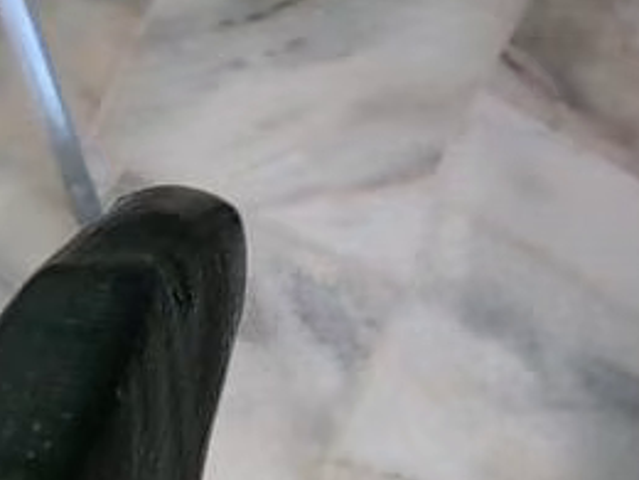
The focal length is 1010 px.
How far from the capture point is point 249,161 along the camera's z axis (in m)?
0.883

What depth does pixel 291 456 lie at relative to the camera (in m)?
0.761

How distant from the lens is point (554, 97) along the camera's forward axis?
0.907m

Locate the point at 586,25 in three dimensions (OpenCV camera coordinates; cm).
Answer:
(26.2, -21.0, 94.6)

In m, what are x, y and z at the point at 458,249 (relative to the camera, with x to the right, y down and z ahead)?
(0.119, 0.009, 0.838)

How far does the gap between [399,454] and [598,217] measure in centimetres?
27.0

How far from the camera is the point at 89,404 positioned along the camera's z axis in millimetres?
64

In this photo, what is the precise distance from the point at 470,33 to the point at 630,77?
0.160 metres

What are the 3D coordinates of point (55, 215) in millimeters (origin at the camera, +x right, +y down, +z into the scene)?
(-215, -22, 866)

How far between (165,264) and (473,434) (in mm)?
715

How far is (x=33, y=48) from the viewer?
743mm

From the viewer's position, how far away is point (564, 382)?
78.2 cm

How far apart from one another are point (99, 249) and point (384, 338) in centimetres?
73.0

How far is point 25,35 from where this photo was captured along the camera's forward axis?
74.0 centimetres

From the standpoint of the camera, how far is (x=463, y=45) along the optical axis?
3.081 feet

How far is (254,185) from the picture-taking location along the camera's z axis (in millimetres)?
871

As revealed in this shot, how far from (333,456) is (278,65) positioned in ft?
1.212

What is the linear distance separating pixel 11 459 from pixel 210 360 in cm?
3.2
